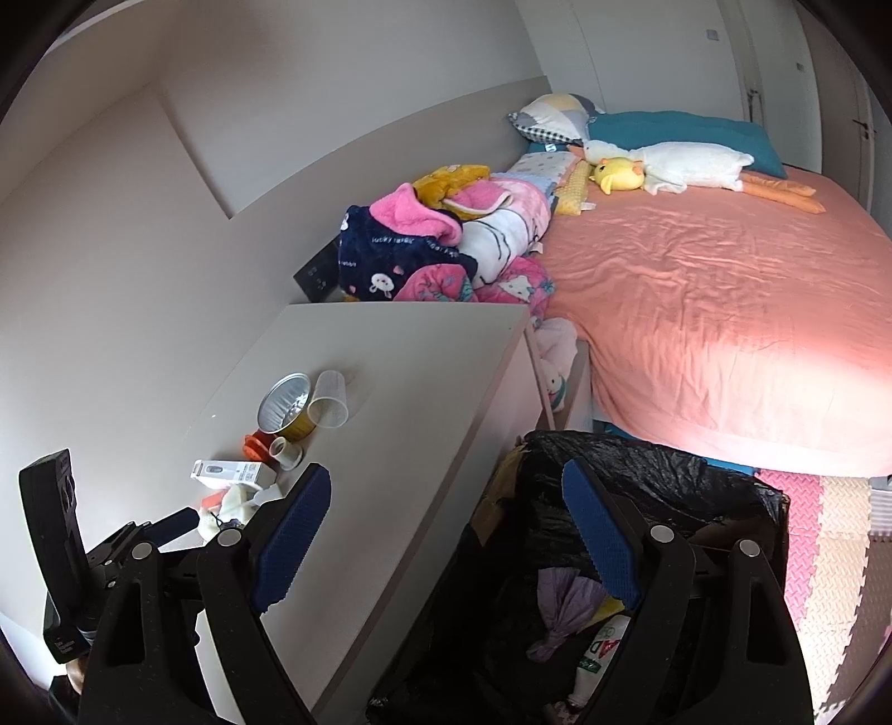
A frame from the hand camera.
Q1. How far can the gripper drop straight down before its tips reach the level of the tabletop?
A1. 123 millimetres.

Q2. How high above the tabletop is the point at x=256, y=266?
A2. 106 millimetres.

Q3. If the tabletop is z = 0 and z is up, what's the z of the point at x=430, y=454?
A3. 0 millimetres.

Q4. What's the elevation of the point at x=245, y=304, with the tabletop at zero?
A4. 65 millimetres.

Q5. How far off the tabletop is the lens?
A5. 236 millimetres.

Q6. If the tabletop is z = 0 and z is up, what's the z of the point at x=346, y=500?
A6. 0 millimetres.

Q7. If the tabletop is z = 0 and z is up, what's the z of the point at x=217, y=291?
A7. 126 millimetres.

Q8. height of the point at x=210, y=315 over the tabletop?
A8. 103 millimetres.

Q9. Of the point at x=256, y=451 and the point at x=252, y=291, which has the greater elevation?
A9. The point at x=252, y=291.

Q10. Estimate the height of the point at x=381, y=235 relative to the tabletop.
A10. 32 millimetres.

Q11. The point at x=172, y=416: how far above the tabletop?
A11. 42 millimetres.

